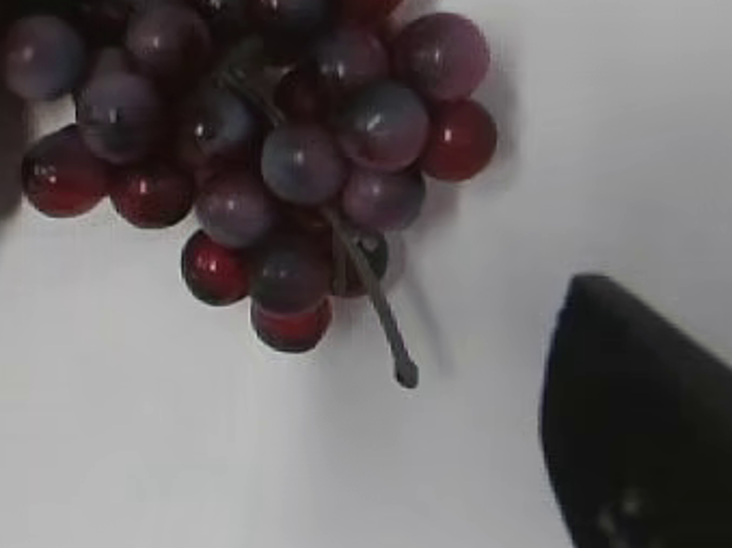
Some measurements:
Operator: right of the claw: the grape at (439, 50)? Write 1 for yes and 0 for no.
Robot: 1
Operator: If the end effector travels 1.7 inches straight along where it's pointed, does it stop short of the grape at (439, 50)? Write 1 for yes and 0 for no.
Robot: 1
